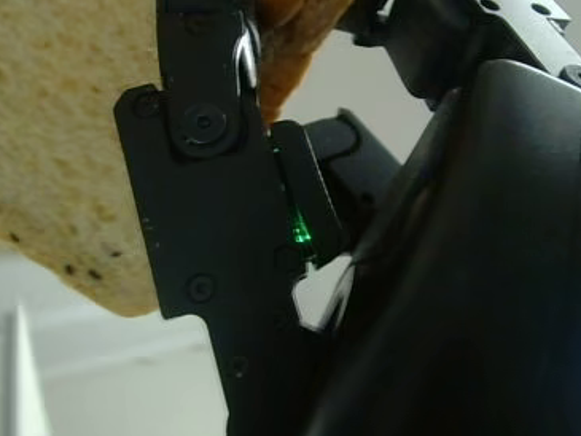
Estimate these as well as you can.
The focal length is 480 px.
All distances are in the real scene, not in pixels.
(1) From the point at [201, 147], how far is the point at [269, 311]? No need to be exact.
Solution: 3 cm.
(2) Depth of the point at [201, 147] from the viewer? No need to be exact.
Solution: 7 cm.
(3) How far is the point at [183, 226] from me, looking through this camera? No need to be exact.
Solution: 7 cm.
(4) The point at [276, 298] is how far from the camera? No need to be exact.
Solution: 7 cm.
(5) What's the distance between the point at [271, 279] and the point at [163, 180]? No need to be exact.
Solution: 2 cm.
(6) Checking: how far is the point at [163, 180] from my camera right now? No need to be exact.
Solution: 7 cm.
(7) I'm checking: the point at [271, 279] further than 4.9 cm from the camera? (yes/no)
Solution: Yes.
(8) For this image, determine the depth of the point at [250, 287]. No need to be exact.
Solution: 7 cm.
